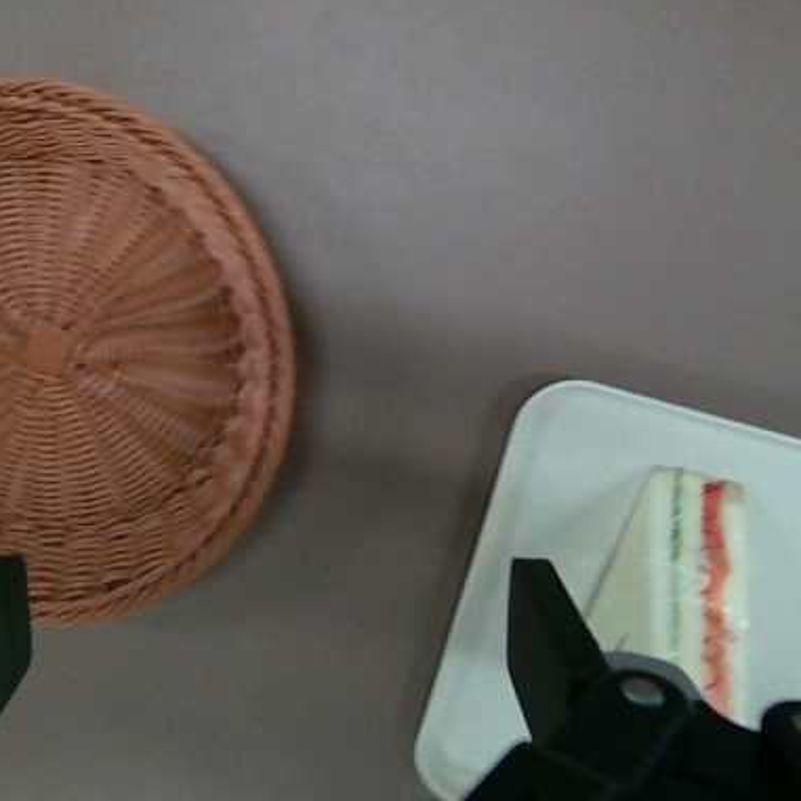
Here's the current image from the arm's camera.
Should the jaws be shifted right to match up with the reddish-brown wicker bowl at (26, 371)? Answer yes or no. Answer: No.
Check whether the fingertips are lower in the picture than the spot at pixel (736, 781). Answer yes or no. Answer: No.
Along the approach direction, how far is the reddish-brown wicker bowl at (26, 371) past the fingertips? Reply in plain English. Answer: Depth-wise, along the approach, the reddish-brown wicker bowl at (26, 371) lies in front of the fingers by 12.0in.
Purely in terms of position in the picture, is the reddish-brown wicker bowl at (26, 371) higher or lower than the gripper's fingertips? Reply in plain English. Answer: The reddish-brown wicker bowl at (26, 371) is higher in the picture.
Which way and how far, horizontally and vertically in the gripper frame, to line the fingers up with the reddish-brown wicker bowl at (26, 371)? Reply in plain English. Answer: To line the gripper up with the reddish-brown wicker bowl at (26, 371) in its own frame, it should move 6.5in to the left and 1.4in down.
